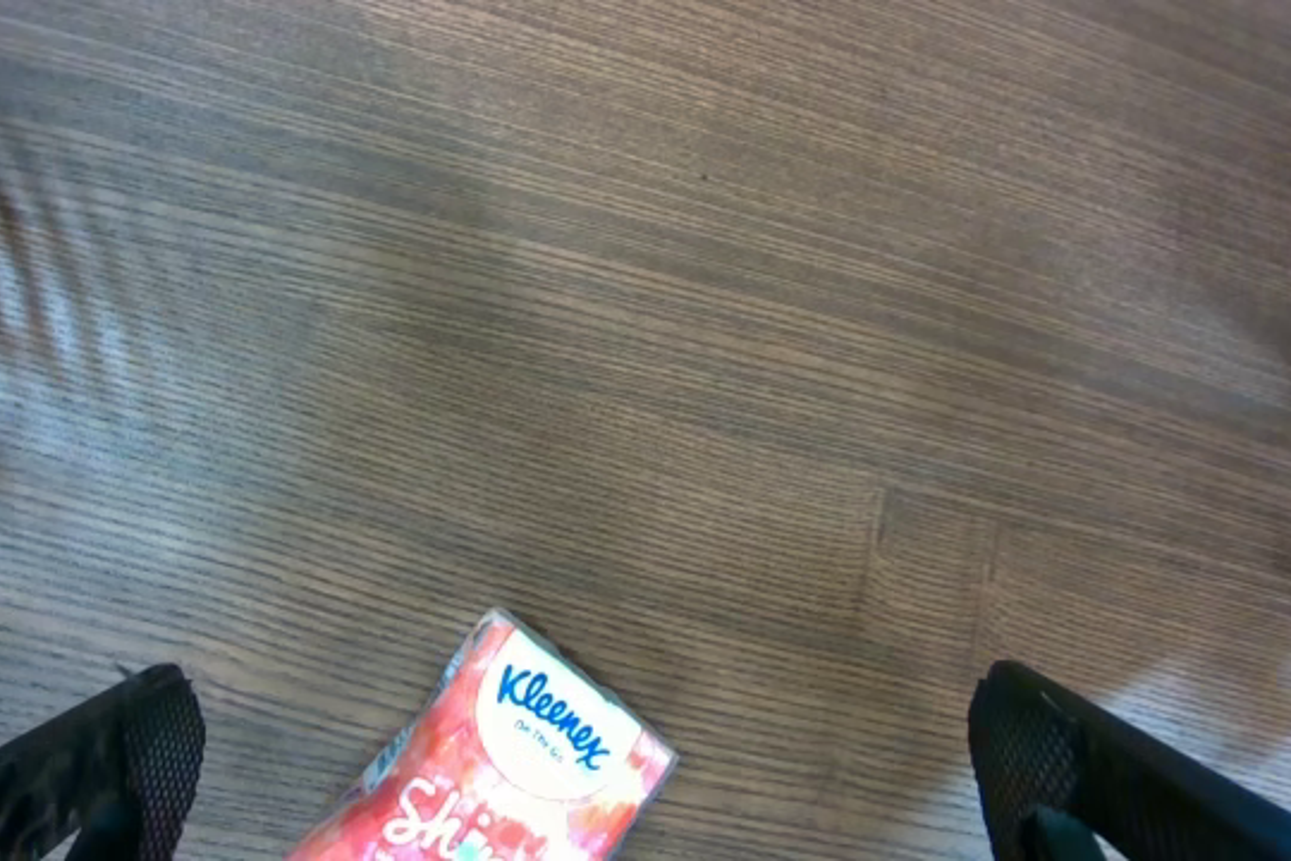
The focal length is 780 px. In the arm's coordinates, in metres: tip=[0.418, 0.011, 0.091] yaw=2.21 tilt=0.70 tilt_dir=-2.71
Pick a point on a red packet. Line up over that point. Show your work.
Red packet: at (522, 773)
Spot straight below the gripper: (526, 666)
Error right in the image ~ -0.001 m
Error up in the image ~ -0.022 m
Image right, in the arm's axes = (cos(yaw), sin(yaw)) = (cos(2.21), sin(2.21)) = (-0.597, 0.803)
Image up, in the arm's axes = (-sin(yaw), cos(yaw)) = (-0.803, -0.597)
Move = error right * image right + error up * image up = -0.001 * (-0.597, 0.803) + (-0.022) * (-0.803, -0.597) = (0.018, 0.012) m
Goal = tip + move = (0.418, 0.011) + (0.018, 0.012) = (0.436, 0.023) m
Length of the move = sqrt(0.018**2 + 0.012**2) = 0.022 m
Lined up already (within 0.02 m)? 0.022 >= 0.02, so no
